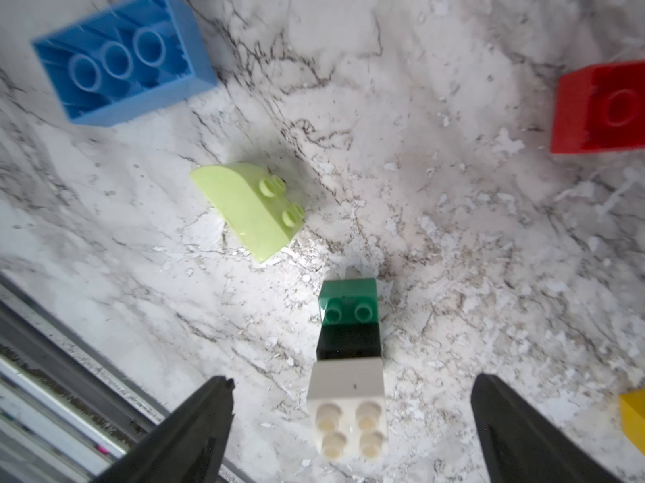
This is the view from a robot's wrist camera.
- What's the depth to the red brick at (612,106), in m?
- 0.102 m
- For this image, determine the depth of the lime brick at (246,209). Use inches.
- 4.8 in
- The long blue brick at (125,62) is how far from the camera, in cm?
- 12.8 cm
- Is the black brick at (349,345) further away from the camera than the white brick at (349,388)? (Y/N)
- Y
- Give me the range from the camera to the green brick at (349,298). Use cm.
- 14.1 cm
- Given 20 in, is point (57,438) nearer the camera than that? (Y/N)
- Y
